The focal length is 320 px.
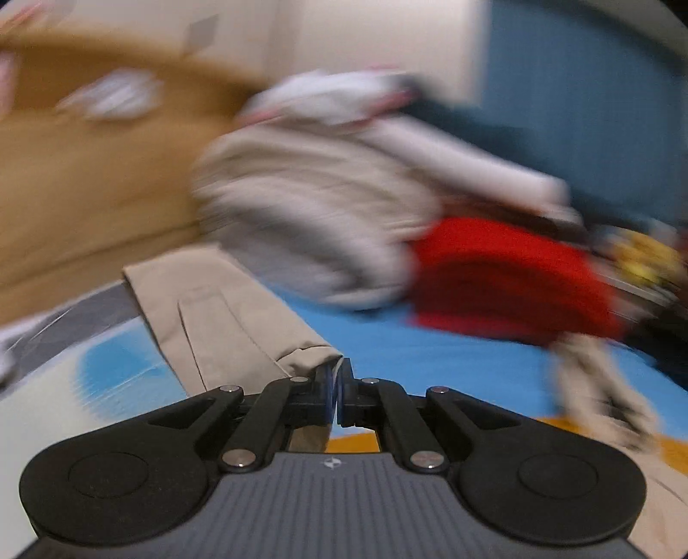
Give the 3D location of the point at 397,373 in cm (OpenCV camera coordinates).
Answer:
(10.7, 15.2, 54.2)

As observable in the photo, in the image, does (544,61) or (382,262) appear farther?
(544,61)

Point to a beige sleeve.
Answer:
(223, 317)

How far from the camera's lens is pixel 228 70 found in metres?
0.787

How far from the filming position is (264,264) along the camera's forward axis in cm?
79.7

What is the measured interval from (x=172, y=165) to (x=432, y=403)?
0.872 meters

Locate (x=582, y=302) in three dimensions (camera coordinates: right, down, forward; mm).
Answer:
(556, 34, 567)

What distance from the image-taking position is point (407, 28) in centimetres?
93.8

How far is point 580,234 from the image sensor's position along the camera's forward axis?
2.379 ft

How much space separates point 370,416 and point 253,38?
136.7cm

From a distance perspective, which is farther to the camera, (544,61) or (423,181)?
(544,61)

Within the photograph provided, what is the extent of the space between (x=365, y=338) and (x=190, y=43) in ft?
3.275

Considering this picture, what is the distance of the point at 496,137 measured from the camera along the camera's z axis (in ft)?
2.443

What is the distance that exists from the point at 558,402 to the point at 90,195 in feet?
3.457

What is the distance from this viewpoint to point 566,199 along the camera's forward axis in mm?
703

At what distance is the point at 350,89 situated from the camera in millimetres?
705

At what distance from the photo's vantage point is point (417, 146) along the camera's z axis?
72.4cm

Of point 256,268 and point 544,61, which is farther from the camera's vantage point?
point 544,61
